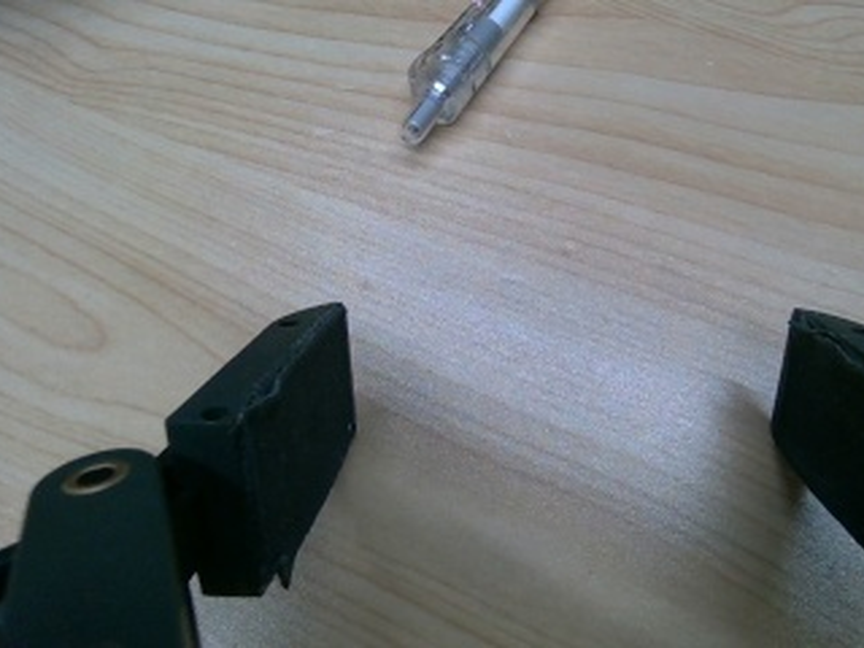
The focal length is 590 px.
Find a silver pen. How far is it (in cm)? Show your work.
Pixel: (449, 71)
Endpoints: (434, 42), (484, 79)
Size in the image = sqrt((484 - 434)^2 + (79 - 42)^2) = 62 px
Actual size ≈ 1.4 cm
Distance from the camera = focal length * actual size / size in the image = 590 * 1.4 / 62 = 13.3 cm
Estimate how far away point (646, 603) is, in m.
0.090
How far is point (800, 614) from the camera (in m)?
0.089
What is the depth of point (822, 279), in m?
0.117
